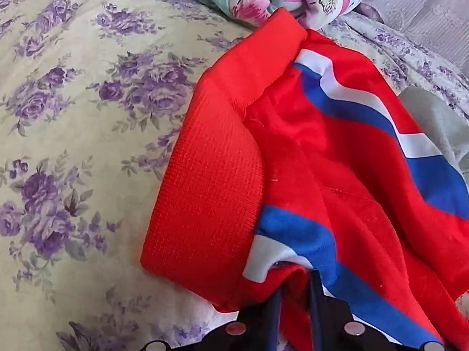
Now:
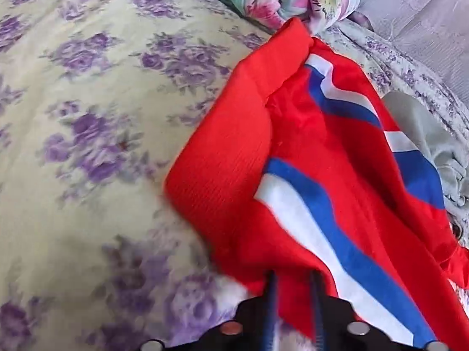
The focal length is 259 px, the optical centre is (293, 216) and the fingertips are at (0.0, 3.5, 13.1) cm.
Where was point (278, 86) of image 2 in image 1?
[259, 95]
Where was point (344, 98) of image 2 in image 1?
[350, 98]
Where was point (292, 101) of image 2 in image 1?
[277, 112]
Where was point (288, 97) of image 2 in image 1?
[272, 107]
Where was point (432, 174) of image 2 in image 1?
[457, 181]
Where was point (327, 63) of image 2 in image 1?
[324, 59]
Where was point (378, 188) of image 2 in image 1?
[389, 208]
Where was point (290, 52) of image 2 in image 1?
[271, 50]
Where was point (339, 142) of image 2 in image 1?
[342, 152]
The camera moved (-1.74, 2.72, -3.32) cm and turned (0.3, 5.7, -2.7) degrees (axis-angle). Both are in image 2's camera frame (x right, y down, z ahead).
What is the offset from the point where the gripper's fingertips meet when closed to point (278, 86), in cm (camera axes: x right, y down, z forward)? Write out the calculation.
In image 1: (259, 95)
Lens distortion: large, but it has little effect on this depth
Corrected for the turn = (259, 95) rotated by (-0.3, -5.7, 2.7) degrees = (238, 92)
Parallax in x = 238 - 278 = -40 px
Pixels from centre = 238 - 293 = -55 px
Depth = (focal length · move right - pixels from centre · move ahead) / parallax = (259 · (-1.74) - (-55) · (-3.32)) / (-40) = (-450.66 - 182.6) / (-40) = -633.26 / (-40) = 15.8 cm
Right of the camera ≈ -1.0 cm
Down from the camera ≈ -8.7 cm
Offset = (right, down, depth) - fingertips = (-1.0, -8.7, 15.8) - (0.0, 3.5, 13.1) = (-1.0, -12.2, 2.7) cm
Between the fingers? no
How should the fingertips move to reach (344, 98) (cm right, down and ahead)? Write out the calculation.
In image 1: (350, 98)
Lens distortion: large, but it has little effect on this depth
Corrected for the turn = (350, 98) rotated by (-0.3, -5.7, 2.7) degrees = (329, 104)
Parallax in x = 329 - 344 = -15 px
Pixels from centre = 329 - 293 = 36 px
Depth = (focal length · move right - pixels from centre · move ahead) / parallax = (259 · (-1.74) - 36 · (-3.32)) / (-15) = (-450.66 - (-119.52)) / (-15) = -331.14 / (-15) = 22.1 cm
Right of the camera ≈ 4.7 cm
Down from the camera ≈ -11.1 cm
Offset = (right, down, depth) - fingertips = (4.7, -11.1, 22.1) - (0.0, 3.5, 13.1) = (4.7, -14.6, 9.0) cm
Between the fingers? no
